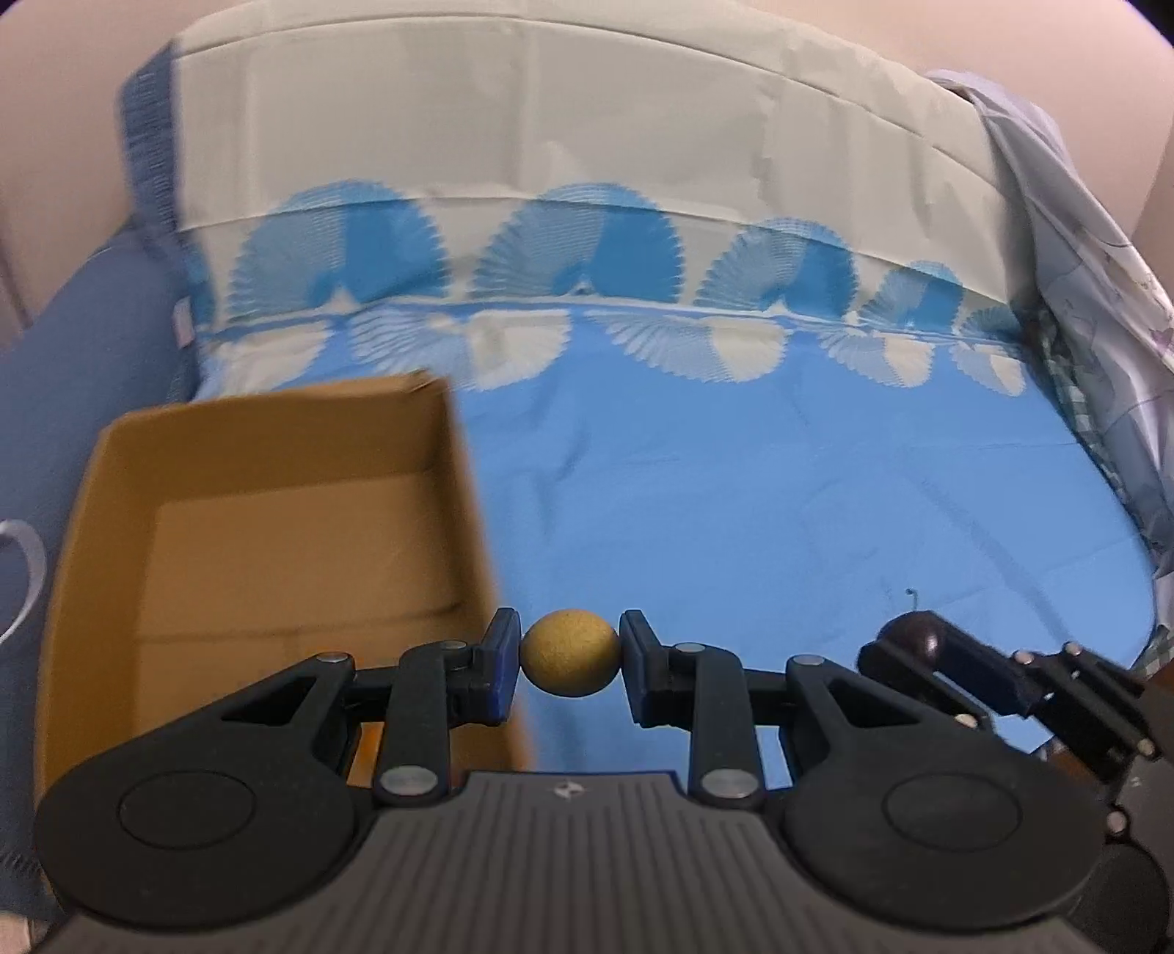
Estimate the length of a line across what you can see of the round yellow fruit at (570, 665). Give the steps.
Real span ≈ 2.3 cm
Endpoints: (570, 609), (570, 697)
Span in the image = 697 - 609 = 88 px
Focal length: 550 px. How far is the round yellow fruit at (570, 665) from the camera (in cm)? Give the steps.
Distance from the camera = focal length × real span / span in the image = 550 × 2.3 / 88 = 14.4 cm
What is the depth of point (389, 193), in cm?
51.3
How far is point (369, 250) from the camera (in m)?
0.548
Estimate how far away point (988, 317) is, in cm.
79.5
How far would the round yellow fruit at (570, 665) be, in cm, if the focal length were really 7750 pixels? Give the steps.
Distance from the camera = focal length × real span / span in the image = 7750 × 2.3 / 88 = 202.6 cm
